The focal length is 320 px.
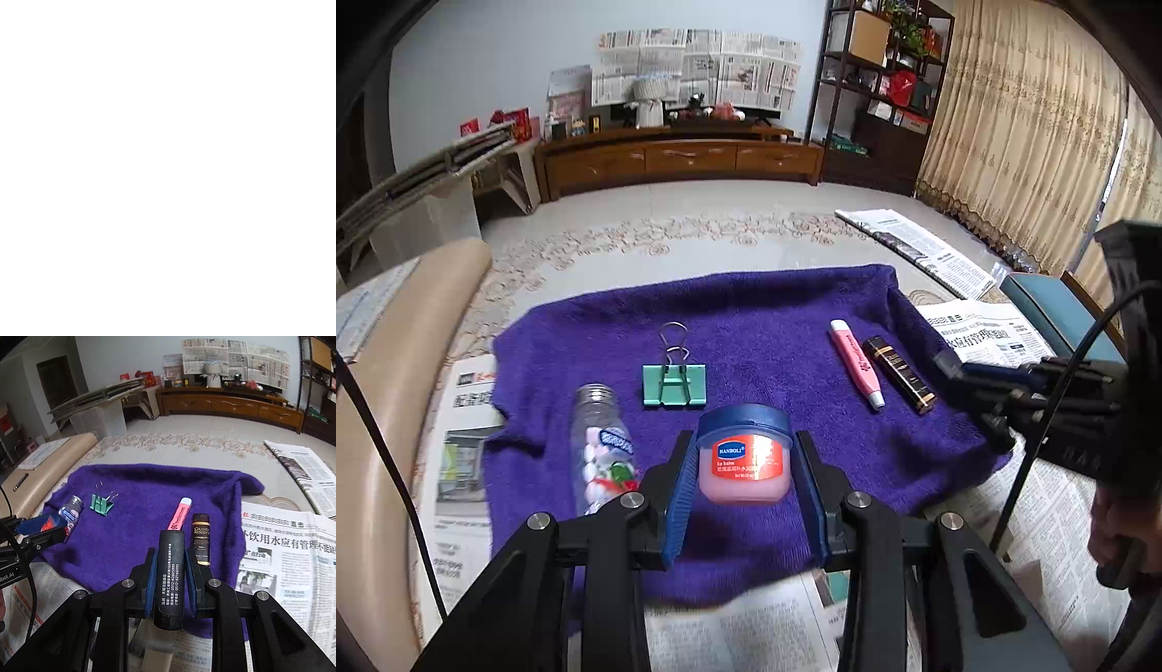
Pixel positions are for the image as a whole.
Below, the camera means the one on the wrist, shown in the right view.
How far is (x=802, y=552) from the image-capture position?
12.2 cm

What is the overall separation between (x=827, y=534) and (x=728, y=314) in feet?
0.712

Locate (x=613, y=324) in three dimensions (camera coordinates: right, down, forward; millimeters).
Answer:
(-102, -28, 234)

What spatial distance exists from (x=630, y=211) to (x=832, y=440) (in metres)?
1.546

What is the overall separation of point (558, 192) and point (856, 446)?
203.0 centimetres

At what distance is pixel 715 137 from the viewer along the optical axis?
1580 mm

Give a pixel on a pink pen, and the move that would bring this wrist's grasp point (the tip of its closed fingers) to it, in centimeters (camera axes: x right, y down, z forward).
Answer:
(855, 365), offset (8.4, -3.1, 9.9)

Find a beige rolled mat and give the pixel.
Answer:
[403,362]

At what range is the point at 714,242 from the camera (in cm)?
36.9

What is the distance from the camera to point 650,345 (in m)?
0.236

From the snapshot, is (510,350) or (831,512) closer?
(831,512)

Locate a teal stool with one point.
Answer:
[1053,310]

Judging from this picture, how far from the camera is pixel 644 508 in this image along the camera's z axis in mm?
72

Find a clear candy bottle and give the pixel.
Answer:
[599,445]

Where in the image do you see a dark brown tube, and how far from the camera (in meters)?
(898,375), 0.231 meters

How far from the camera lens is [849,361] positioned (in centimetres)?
23.5

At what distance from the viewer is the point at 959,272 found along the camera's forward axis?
410 millimetres

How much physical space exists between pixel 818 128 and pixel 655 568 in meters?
2.663

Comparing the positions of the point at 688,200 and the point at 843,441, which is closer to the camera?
the point at 843,441

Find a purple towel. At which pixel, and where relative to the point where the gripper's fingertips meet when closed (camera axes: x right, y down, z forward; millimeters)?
(758, 321), offset (13, -67, 137)

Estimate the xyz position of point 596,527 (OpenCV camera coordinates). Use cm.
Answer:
(-3.5, 4.0, 6.2)

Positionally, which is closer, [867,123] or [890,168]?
[867,123]

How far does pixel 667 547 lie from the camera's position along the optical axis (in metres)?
0.065
